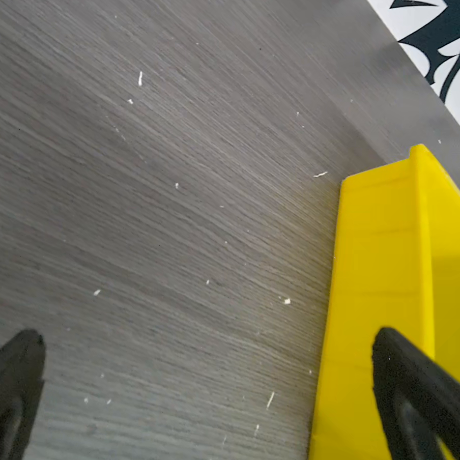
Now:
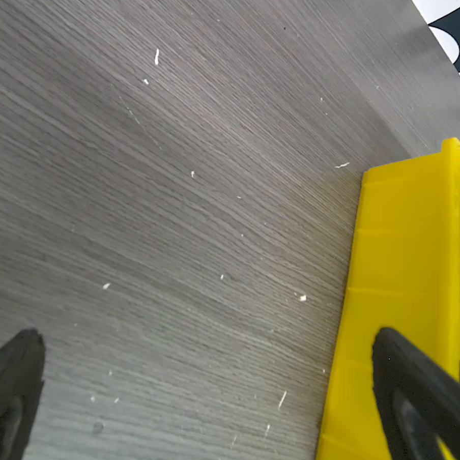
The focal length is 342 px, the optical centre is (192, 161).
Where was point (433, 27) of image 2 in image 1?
[403, 43]
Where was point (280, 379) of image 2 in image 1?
[267, 380]
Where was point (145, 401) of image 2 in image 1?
[137, 402]
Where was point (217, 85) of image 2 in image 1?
[198, 103]
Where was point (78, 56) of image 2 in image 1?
[66, 80]
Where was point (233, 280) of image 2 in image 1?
[219, 285]
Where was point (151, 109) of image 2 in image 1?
[136, 126]
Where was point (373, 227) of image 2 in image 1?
[352, 231]
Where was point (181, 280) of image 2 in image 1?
[168, 286]
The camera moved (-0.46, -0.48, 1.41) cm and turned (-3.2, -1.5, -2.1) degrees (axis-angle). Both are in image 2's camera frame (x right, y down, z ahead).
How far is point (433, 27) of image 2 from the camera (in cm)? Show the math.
In image 1: (403, 43)
Lens distortion: small, but non-square pixels can throw off triangulation
Depth by eye ≈ 54.1 cm
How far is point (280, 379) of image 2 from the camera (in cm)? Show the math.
In image 1: (267, 380)
Lens distortion: small, but non-square pixels can throw off triangulation
Depth by eye ≈ 20.7 cm
